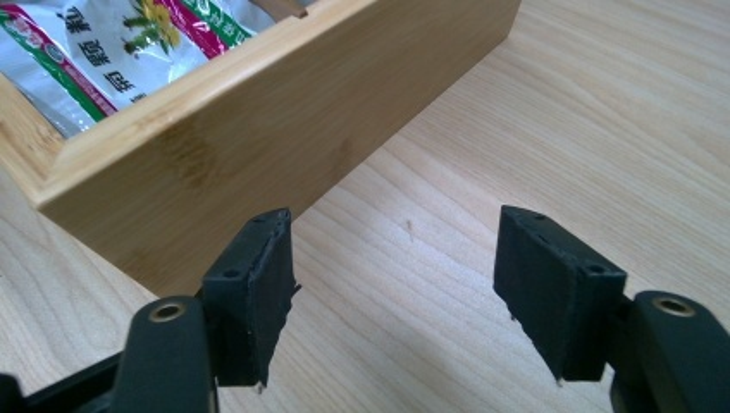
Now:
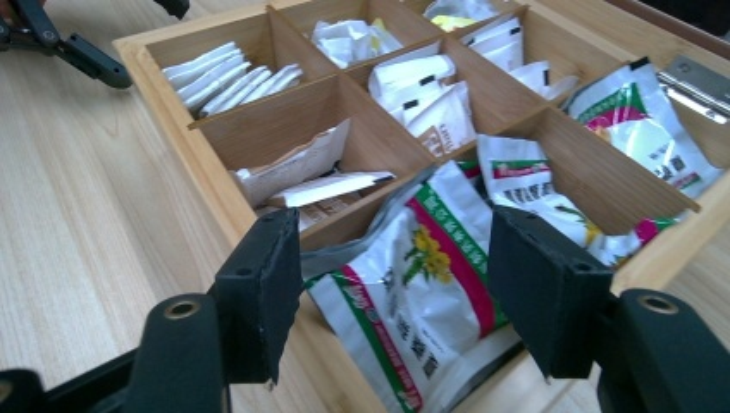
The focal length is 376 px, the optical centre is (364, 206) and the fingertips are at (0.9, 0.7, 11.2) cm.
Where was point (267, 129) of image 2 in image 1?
out of view
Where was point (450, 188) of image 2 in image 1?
out of view
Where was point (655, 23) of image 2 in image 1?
out of view
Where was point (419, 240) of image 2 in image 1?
[147, 9]
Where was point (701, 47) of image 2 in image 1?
out of view
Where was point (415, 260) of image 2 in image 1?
[146, 31]
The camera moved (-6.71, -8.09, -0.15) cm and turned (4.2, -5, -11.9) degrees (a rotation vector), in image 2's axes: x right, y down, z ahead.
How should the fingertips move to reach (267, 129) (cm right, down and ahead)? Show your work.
Match in image 1: out of view, so can't triangulate
Depth by eye ~ 17.2 cm
Right of the camera = (x - centre x) * depth / focal length = (267 - 364) * 17.2 / 376 = -4.4 cm
Down from the camera = (y - centre y) * depth / focal length = (129 - 206) * 17.2 / 376 = -3.5 cm
From the fingertips = (right, down, depth) - fingertips = (-4.4, -3.5, 17.2) - (0.9, 0.7, 11.2) = (-5.3, -4.2, 6.0) cm
Would the fingertips close on that exact spot? no
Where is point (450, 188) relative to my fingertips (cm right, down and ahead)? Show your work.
Match in image 1: out of view, so can't triangulate
Depth by eye ~ 12.7 cm
Right of the camera = (x - centre x) * depth / focal length = (450 - 364) * 12.7 / 376 = 2.9 cm
Down from the camera = (y - centre y) * depth / focal length = (188 - 206) * 12.7 / 376 = -0.6 cm
From the fingertips = (right, down, depth) - fingertips = (2.9, -0.6, 12.7) - (0.9, 0.7, 11.2) = (2.0, -1.3, 1.5) cm
Would the fingertips close on that exact spot? no
